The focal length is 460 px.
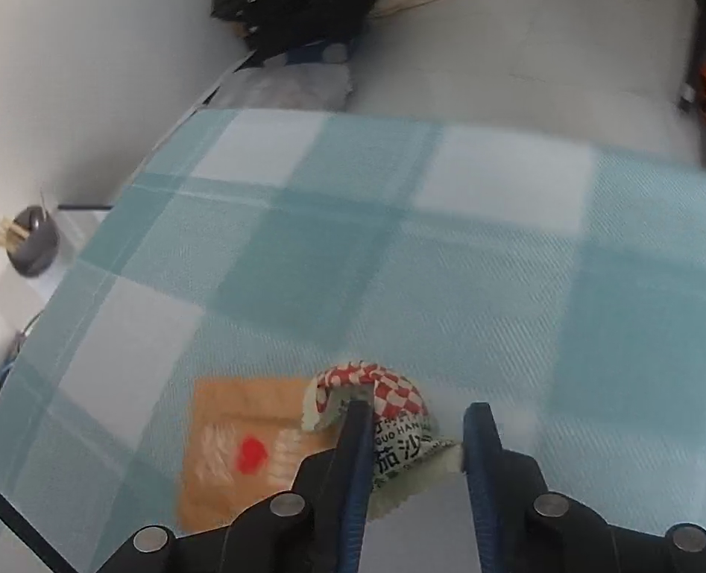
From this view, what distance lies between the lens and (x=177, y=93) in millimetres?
1016

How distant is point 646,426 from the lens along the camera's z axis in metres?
0.120

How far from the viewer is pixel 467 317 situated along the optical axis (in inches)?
6.37

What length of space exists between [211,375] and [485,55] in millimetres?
1110

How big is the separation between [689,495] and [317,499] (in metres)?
0.115

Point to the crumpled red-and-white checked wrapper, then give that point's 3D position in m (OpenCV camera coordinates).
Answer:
[387, 399], at (0.009, 0.030, 0.120)

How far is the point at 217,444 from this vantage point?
161 mm

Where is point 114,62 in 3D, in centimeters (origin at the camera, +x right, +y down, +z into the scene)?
(-54.6, -48.8, 83.4)

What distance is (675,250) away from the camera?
147 mm

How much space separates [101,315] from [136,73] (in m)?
0.918

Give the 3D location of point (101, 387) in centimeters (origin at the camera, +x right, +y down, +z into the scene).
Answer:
(-12.5, 4.8, 19.7)

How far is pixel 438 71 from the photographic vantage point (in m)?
1.019

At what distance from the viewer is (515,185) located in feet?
0.616

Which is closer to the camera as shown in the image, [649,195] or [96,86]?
[649,195]

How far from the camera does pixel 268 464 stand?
0.490 ft

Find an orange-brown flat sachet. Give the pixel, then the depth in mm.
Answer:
(230, 451), 157 mm

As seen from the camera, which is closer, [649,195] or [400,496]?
[400,496]

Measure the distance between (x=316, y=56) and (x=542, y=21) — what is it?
64.5 centimetres

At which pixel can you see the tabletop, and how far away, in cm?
(633, 317), 14.1 cm

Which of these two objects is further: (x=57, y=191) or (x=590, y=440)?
(x=57, y=191)
